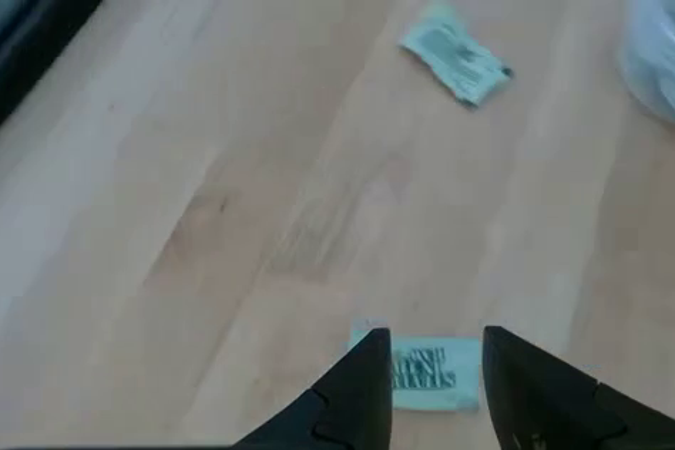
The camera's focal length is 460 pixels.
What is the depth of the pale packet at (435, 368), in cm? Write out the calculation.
Real span ≈ 2.9 cm
Edge pixels: (434, 411), (436, 338)
Apparent span = √((436 − 434)² + (411 − 338)²) = 73 px
Depth = focal length × real span ÷ apparent span = 460 × 2.9 ÷ 73 = 18.3 cm
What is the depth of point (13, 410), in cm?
18.6
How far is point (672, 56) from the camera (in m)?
0.229
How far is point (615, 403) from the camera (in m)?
0.068
